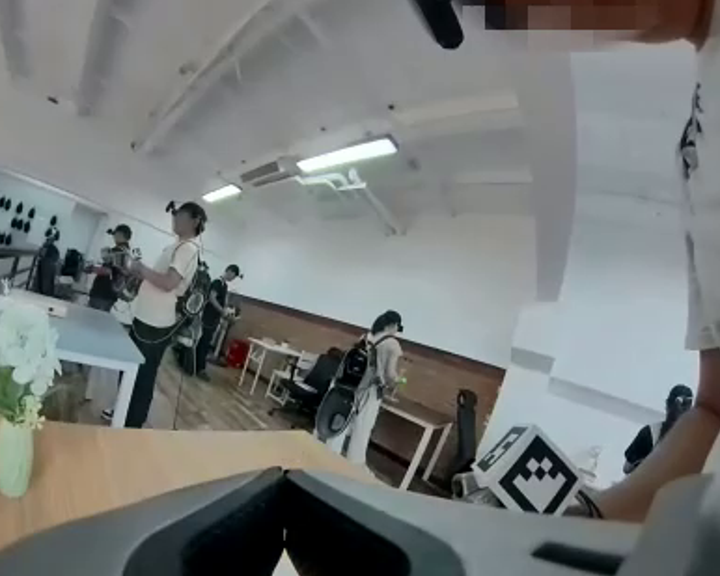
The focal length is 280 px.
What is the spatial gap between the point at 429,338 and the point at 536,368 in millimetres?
1190

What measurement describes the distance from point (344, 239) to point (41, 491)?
175.17 inches

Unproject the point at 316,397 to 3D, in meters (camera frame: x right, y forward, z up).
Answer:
(-0.508, 3.330, -1.378)

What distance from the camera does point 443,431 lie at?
289.3 cm

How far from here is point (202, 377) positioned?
3.27 m

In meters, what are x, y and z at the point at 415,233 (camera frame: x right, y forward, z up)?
(0.737, 3.900, 0.720)

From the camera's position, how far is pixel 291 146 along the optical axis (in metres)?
3.63

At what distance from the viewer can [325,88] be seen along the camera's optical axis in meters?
2.65

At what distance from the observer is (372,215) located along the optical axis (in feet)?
13.35

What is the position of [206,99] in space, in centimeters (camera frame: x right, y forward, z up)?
(-176.9, 297.9, 251.2)

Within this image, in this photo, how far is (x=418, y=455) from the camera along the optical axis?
229.0cm

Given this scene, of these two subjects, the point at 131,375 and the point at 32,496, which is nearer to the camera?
the point at 32,496

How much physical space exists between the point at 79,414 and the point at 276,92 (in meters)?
3.62

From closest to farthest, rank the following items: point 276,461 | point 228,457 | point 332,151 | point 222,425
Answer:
1. point 228,457
2. point 276,461
3. point 222,425
4. point 332,151

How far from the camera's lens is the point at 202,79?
251.6cm

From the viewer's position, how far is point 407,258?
383.7 cm

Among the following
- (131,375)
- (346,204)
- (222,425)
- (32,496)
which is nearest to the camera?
(32,496)

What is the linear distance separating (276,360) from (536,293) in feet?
11.95

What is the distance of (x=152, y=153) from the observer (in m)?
4.37

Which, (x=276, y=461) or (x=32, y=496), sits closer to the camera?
(x=32, y=496)

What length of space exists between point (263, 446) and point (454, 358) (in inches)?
112.58

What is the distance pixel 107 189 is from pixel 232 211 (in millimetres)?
2584

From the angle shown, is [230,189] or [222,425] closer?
[222,425]
